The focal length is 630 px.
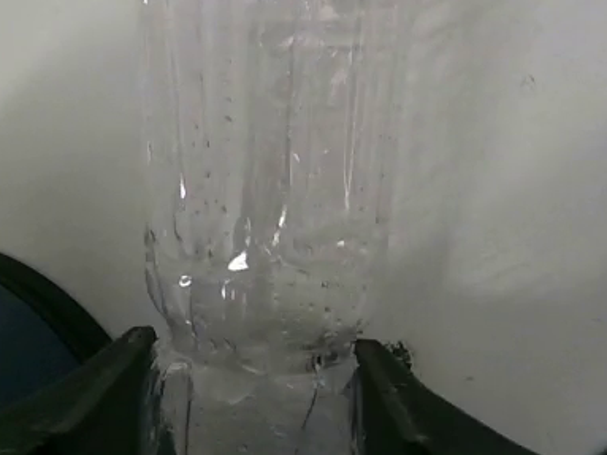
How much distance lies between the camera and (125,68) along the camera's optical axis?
0.197 meters

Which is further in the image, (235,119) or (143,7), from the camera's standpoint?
(143,7)

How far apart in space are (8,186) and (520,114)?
16.6cm

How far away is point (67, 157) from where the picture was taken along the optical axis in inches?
8.02

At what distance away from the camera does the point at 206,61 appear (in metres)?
0.169

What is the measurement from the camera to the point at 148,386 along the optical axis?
125 millimetres

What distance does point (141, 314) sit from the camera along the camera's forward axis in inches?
7.41

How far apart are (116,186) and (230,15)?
0.065 m

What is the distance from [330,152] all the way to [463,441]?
0.305ft

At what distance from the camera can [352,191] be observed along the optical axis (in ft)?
0.526

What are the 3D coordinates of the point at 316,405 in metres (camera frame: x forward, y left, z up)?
(0.159, -0.003, -0.046)

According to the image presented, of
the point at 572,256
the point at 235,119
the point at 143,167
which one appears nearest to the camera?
the point at 572,256

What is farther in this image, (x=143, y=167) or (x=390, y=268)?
(x=143, y=167)

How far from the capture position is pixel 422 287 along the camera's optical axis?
156 mm

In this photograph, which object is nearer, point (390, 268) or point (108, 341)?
point (390, 268)

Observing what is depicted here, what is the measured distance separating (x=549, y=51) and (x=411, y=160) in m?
0.040

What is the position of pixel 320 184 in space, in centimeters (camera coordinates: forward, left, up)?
(16.1, -0.4, 1.1)

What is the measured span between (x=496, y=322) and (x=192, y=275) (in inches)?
3.08

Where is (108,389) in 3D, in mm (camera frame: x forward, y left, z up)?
(101, 33, -27)

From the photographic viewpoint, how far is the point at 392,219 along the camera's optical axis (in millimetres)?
160

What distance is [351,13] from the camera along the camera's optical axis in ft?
0.531

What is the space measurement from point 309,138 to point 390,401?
0.081 metres

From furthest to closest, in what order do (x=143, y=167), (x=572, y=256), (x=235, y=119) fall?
1. (x=143, y=167)
2. (x=235, y=119)
3. (x=572, y=256)
